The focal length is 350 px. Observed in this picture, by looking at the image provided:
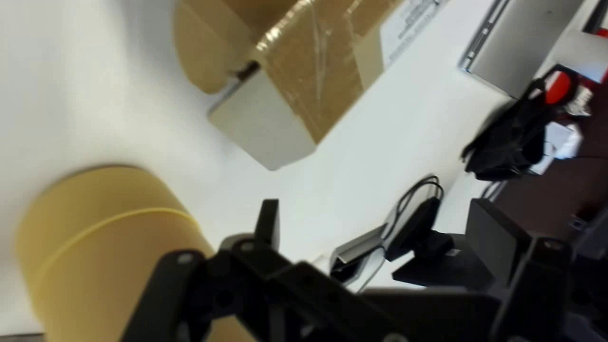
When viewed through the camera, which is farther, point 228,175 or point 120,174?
point 228,175

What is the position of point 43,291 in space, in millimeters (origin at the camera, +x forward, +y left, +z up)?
(170, 128, -58)

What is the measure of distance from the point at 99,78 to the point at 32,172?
0.213ft

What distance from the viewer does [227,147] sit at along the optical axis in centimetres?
28.1

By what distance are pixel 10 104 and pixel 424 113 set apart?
460 millimetres

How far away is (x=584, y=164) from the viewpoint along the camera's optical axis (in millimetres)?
1154

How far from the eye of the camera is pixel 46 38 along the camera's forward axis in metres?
0.16

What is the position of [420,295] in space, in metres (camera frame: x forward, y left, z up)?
(0.095, -0.031, -0.034)

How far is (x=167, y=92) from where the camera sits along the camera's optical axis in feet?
0.72

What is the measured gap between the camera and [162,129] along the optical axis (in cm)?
23.2

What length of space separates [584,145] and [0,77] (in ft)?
4.79

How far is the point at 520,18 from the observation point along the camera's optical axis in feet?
1.64

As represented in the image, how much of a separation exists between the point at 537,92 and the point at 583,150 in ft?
1.89

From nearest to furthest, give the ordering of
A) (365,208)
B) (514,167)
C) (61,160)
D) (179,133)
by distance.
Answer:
(61,160), (179,133), (365,208), (514,167)

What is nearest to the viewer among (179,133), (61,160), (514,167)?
(61,160)

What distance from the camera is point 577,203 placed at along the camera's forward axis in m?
1.17

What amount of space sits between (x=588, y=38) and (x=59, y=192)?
0.95m

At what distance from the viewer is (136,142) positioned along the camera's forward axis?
225mm

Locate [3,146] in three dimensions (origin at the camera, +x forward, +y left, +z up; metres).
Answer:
(0.177, 0.153, 0.013)

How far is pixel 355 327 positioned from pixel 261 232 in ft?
0.20

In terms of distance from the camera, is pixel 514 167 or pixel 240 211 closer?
pixel 240 211

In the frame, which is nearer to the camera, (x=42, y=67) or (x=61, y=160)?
(x=42, y=67)

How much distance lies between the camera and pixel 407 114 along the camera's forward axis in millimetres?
470
